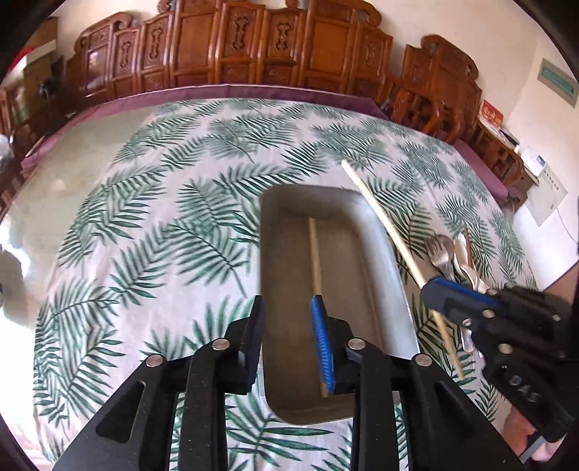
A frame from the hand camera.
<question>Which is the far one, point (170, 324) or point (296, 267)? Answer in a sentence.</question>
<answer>Point (296, 267) is further.</answer>
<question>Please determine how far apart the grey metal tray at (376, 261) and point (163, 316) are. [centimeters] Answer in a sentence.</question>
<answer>That's roughly 21.7 cm.</answer>
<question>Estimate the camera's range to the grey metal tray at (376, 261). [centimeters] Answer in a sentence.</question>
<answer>The grey metal tray at (376, 261) sits about 21.6 cm away.</answer>
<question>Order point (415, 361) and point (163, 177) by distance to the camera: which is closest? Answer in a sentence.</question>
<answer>Point (415, 361) is in front.</answer>
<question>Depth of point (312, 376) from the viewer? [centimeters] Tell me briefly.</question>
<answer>Depth: 17.0 cm.</answer>
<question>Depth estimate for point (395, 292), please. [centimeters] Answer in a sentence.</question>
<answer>Point (395, 292) sits about 18.0 cm away.</answer>
